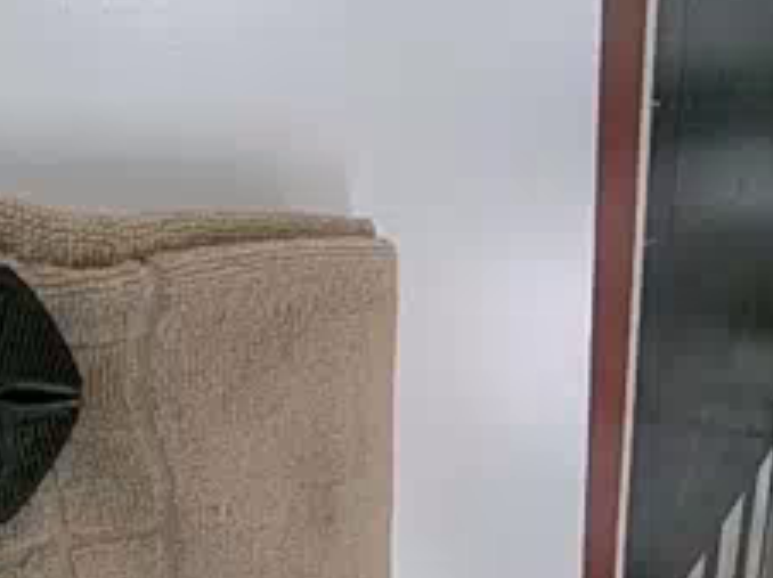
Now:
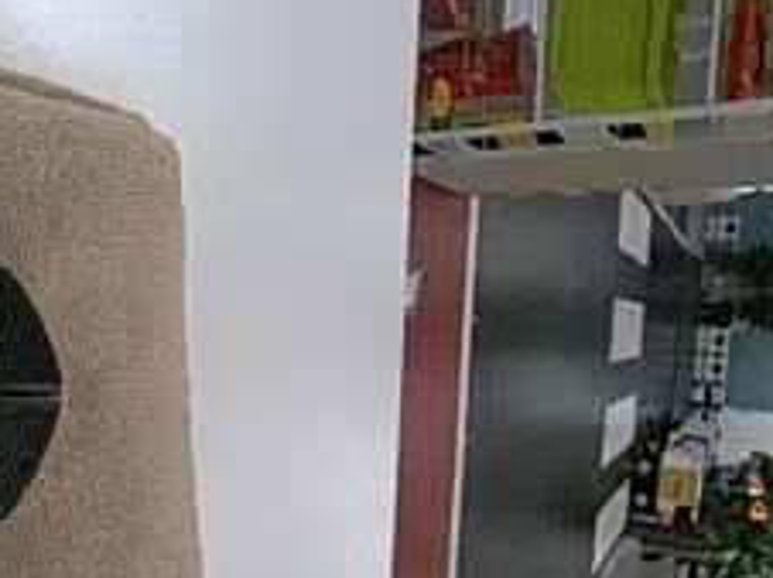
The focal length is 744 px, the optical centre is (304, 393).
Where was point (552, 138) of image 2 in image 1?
out of view
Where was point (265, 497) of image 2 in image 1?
[477, 292]
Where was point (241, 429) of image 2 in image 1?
[451, 220]
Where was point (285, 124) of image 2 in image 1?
out of view
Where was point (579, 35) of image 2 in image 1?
out of view
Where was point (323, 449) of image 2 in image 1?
[531, 240]
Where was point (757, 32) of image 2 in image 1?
out of view
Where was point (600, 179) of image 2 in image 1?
out of view
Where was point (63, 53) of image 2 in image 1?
out of view
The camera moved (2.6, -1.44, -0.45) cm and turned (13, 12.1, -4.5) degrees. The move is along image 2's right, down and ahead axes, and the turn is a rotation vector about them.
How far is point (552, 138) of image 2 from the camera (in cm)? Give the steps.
Same point in image 1: out of view, so can't triangulate
Depth ≈ 200.0 cm
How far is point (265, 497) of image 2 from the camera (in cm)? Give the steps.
Same point in image 1: (477, 292)
Lens distortion: small
Corrected for the turn = (477, 292) rotated by (-13, -12.1, 4.5) degrees = (317, 470)
Disparity in x = 317 - 265 = 52 px
Pixels from centre = 317 - 304 = 13 px
Depth = (focal length · move right - pixels from centre · move ahead) / disparity = (744 · 2.6 - 13 · (-0.45)) / 52 = (1934.4 - (-5.85)) / 52 = 1940.25 / 52 = 37.3 cm
